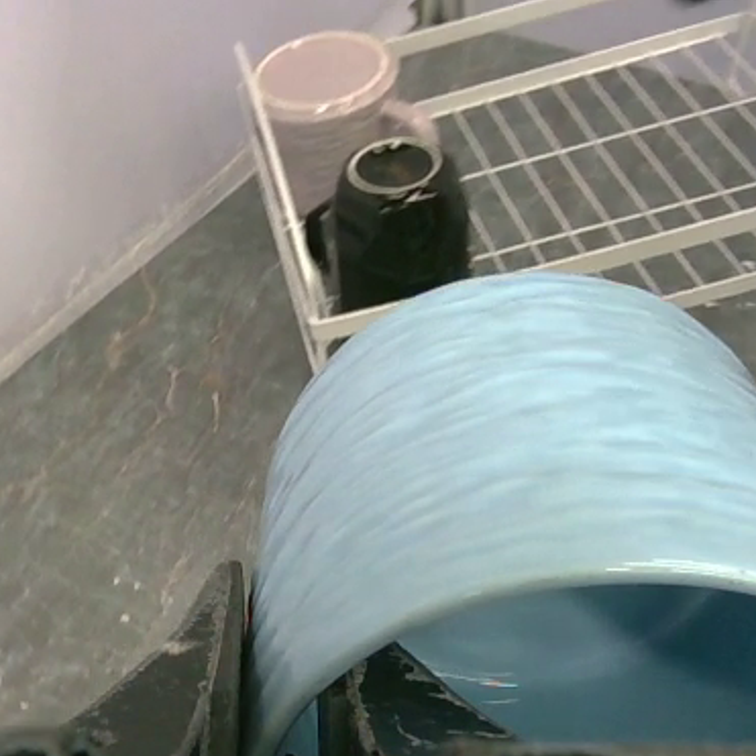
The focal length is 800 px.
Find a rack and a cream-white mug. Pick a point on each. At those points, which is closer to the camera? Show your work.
Rack: at (677, 164), depth ≈ 60.9 cm
Cream-white mug: at (329, 84), depth ≈ 50.7 cm
Depths: 50.7 < 60.9
Closer to the camera: cream-white mug
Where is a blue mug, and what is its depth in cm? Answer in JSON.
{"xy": [536, 486], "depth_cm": 8.9}
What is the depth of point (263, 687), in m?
0.099
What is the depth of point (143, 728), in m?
0.078
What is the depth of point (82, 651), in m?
0.457
